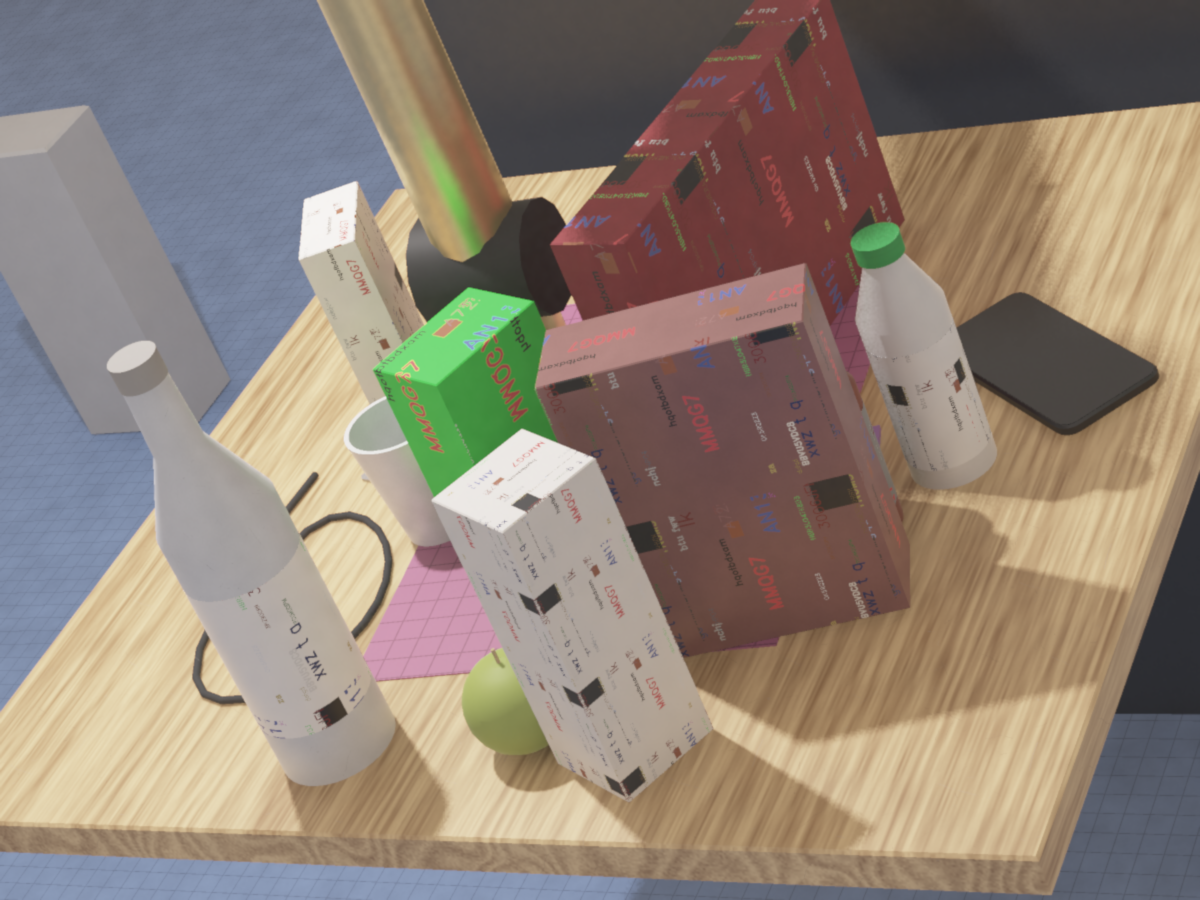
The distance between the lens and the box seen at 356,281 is 1.88 metres.
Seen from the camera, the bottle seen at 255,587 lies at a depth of 1.60 metres.
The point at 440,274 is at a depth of 1.85 metres.
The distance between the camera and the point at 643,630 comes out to 1.54 metres.
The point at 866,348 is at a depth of 1.66 metres.
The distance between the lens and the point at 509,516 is 1.47 metres.
